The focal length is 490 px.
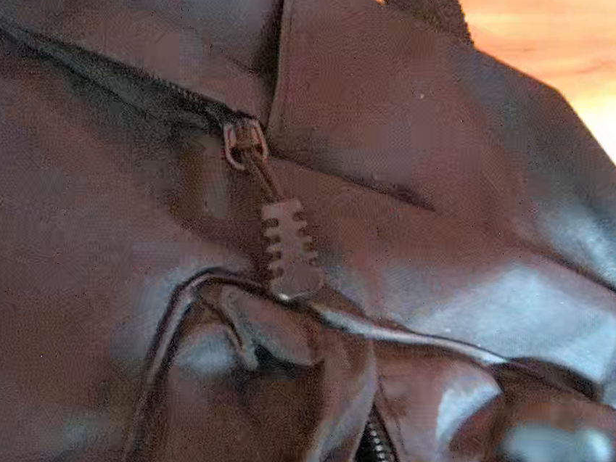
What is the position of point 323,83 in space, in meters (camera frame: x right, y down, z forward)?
(0.004, -0.045, 0.172)

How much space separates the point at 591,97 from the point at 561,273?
85 millimetres

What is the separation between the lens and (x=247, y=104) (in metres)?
0.16

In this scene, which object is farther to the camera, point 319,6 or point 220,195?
point 319,6

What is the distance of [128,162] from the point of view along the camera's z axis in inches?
5.67

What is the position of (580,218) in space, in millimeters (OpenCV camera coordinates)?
(109, -3, 206)

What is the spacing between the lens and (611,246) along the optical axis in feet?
0.68

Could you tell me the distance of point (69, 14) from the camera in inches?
5.57

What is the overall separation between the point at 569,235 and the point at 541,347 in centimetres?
4.5

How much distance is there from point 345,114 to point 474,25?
2.69 inches

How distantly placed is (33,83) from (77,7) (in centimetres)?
2.4

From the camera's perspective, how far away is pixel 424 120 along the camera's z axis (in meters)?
0.19

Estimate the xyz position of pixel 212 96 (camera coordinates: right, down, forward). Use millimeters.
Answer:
(-30, -38, 154)

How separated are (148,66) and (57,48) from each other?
2.5 cm

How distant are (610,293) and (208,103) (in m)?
0.17

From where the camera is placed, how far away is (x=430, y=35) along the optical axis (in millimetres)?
193

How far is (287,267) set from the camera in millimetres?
149

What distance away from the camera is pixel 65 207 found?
13.3cm

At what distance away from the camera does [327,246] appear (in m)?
0.16
